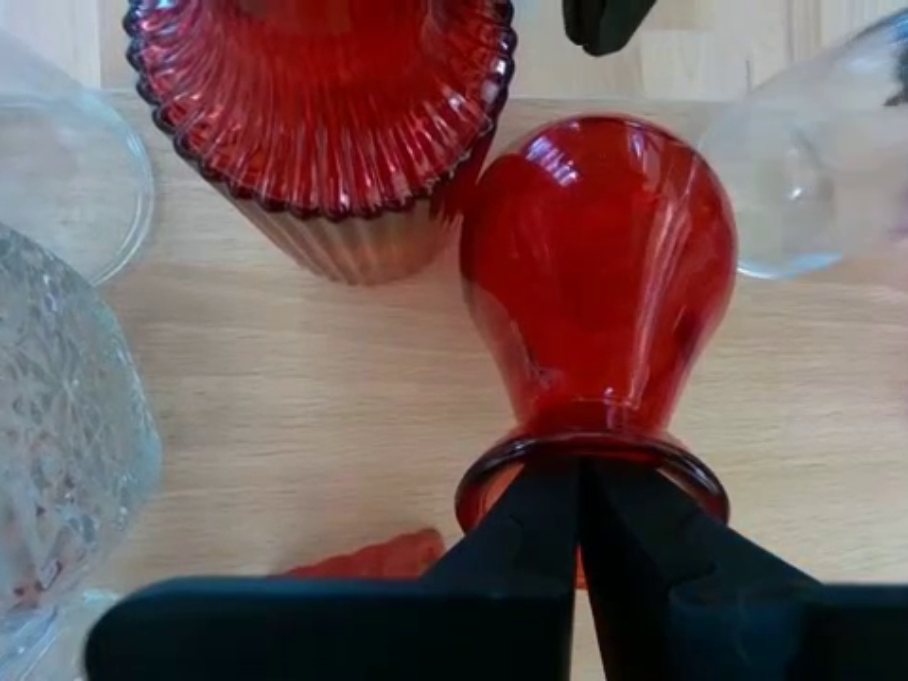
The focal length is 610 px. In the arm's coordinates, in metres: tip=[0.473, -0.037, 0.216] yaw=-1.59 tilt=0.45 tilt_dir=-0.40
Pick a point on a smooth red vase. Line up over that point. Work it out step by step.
Smooth red vase: pixel (604, 246)
Spot straight below the gripper: (504, 427)
Offset right in the picture ≈ 0.005 m
Offset up in the picture ≈ 0.036 m
Picture right, in the arm's axes = (cos(yaw), sin(yaw)) = (cos(-1.59), sin(-1.59)) = (-0.019, -1.000)
Picture up, in the arm's axes = (-sin(yaw), cos(yaw)) = (1.000, -0.019)
Move = offset right × picture right + offset up × picture up = 0.005 × (-0.019, -1.000) + 0.036 × (1.000, -0.019) = (0.036, -0.006) m
Target = tip + move = (0.473, -0.037) + (0.036, -0.006) = (0.509, -0.043) m
Distance to move = √(0.036² + (-0.006)²) = 0.036 m
Already lined up (within 0.02 m)? 0.036 ≥ 0.02, so no
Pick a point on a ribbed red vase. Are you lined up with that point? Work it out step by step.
Ribbed red vase: pixel (330, 116)
Spot straight below the gripper: (504, 427)
Offset right in the picture ≈ -0.041 m
Offset up in the picture ≈ 0.052 m
Picture right, in the arm's axes = (cos(yaw), sin(yaw)) = (cos(-1.59), sin(-1.59)) = (-0.019, -1.000)
Picture up, in the arm's axes = (-sin(yaw), cos(yaw)) = (1.000, -0.019)
Move = offset right × picture right + offset up × picture up = -0.041 × (-0.019, -1.000) + 0.052 × (1.000, -0.019) = (0.053, 0.040) m
Target = tip + move = (0.473, -0.037) + (0.053, 0.040) = (0.526, 0.003) m
Distance to move = √(0.053² + 0.040²) = 0.066 m
Lined up (within 0.02 m)? 0.066 ≥ 0.02, so no
